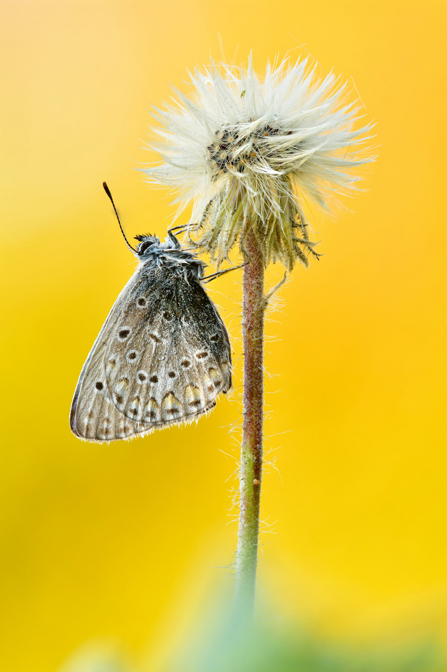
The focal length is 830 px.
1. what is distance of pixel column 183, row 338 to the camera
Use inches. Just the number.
2.7
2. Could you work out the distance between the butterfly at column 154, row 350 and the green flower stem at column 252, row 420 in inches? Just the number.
0.7
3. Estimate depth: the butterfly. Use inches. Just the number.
2.7
